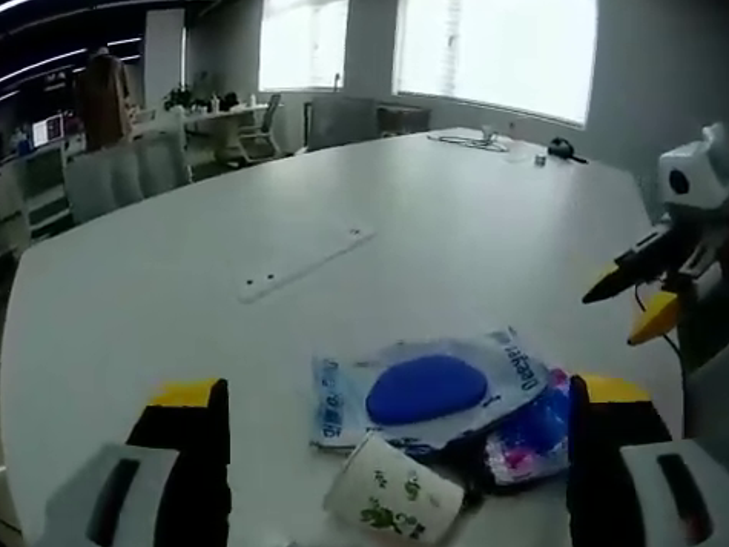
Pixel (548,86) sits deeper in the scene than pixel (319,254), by 1263 mm.
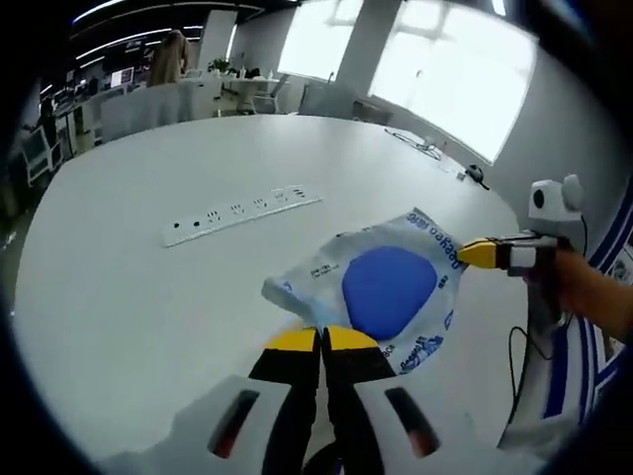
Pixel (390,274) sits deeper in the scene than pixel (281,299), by 30 mm.
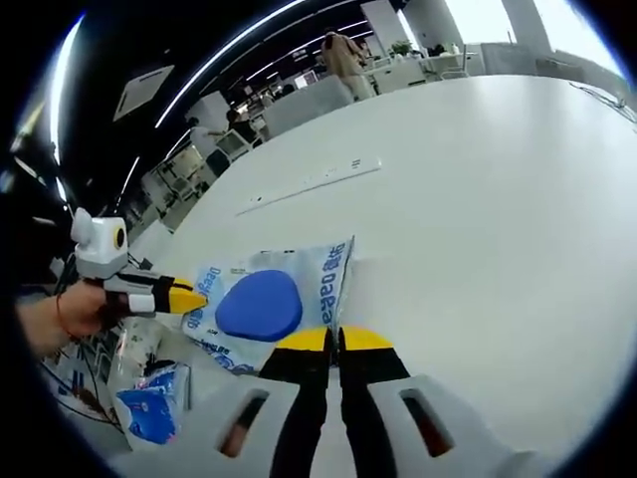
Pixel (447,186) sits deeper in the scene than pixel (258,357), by 51 mm.
